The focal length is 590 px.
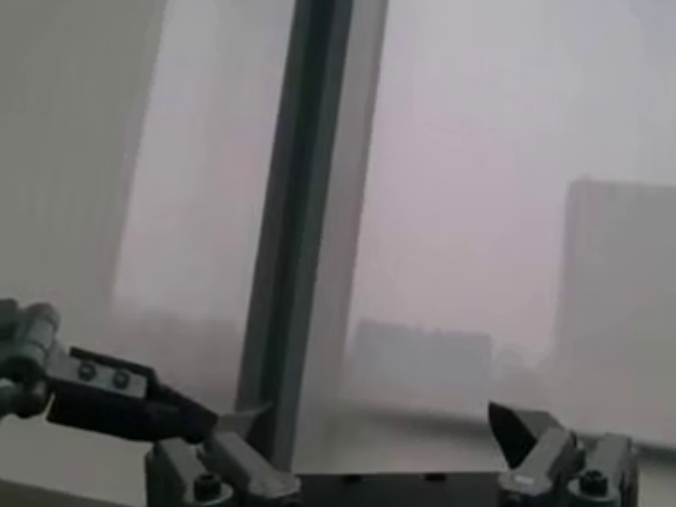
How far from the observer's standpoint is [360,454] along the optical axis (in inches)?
34.01

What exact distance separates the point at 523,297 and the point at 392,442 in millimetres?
287

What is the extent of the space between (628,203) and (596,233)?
6.5cm

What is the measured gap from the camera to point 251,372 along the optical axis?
89.6 centimetres

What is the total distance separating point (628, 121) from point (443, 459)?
0.576 metres

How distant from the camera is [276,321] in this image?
3.010 feet

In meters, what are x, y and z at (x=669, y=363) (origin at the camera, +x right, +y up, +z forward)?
(0.468, -0.155, 0.802)

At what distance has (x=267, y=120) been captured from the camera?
98.5 cm

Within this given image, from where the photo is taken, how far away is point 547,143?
0.892 metres

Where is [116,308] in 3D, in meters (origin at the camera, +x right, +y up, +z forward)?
(-0.363, -0.091, 0.967)

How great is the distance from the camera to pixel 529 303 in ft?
2.782

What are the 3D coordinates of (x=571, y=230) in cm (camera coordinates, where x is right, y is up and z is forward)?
(34.7, 3.4, 86.1)

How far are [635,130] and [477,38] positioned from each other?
28.2 cm

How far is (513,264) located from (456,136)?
8.60 inches

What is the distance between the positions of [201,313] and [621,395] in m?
0.641

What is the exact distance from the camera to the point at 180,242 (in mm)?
969

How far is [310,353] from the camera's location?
89.9 centimetres

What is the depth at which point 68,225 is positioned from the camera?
1.004 meters
